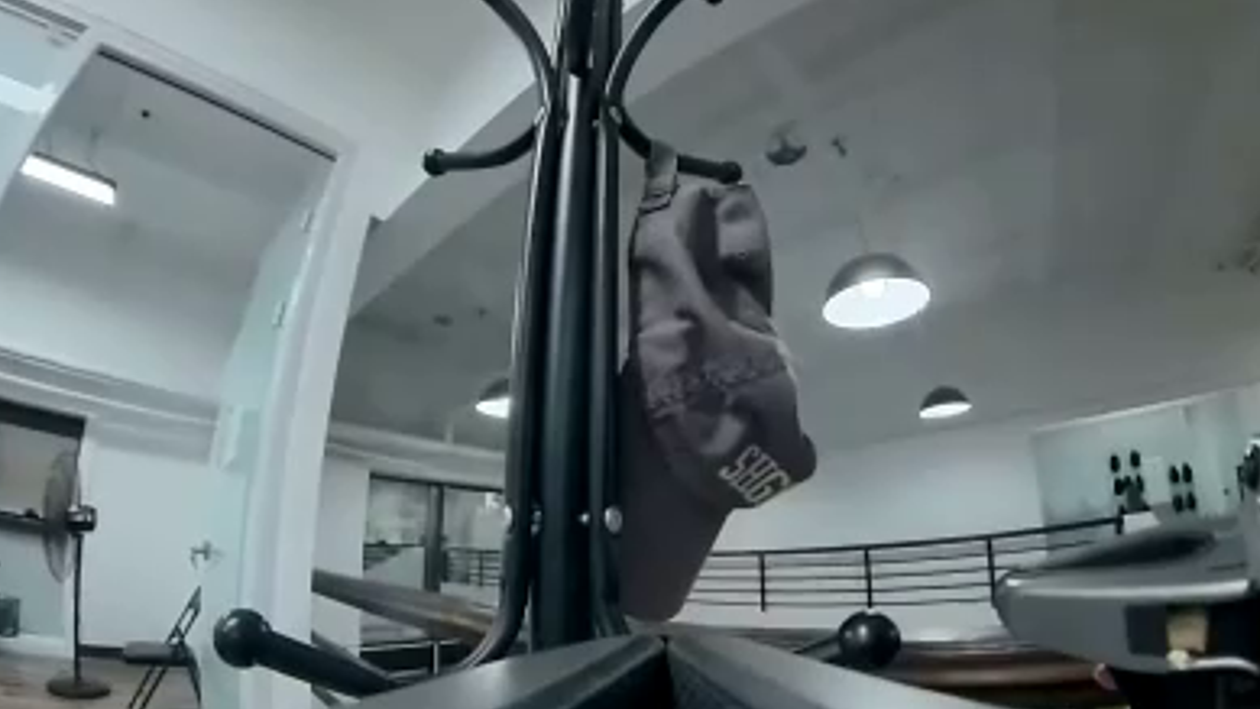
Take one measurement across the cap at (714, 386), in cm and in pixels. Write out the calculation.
Physical span ≈ 8.6 cm
Opposite edges: (627, 384), (799, 388)
Apparent span = √((799 - 627)² + (388 - 384)²) = 172 px
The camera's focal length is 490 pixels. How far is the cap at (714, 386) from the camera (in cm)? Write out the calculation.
Distance = focal length · physical span / apparent span = 490 · 8.6 / 172 = 24.5 cm
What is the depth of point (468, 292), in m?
3.751
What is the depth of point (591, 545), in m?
0.211
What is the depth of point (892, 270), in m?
2.064
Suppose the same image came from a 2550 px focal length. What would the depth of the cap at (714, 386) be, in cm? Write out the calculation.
Distance = focal length · physical span / apparent span = 2550 · 8.6 / 172 = 127.5 cm
